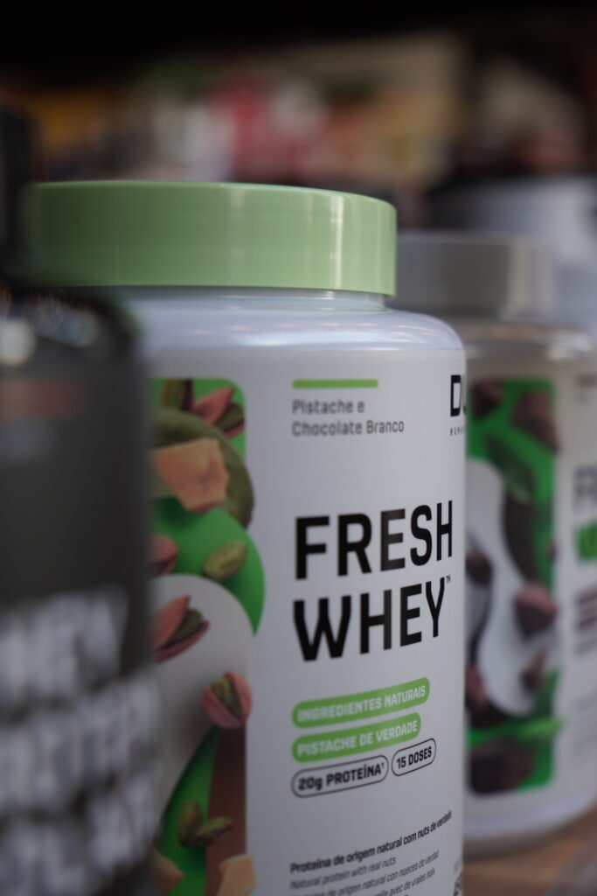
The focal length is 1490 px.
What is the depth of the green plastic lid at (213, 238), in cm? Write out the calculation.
Opposite edges: (26, 229), (397, 243)
Real size ≈ 7.7 cm
Apparent size = √((397 - 26)² + (243 - 229)²) = 371 px
Distance = focal length · real size / apparent size = 1490 · 7.7 / 371 = 30.9 cm
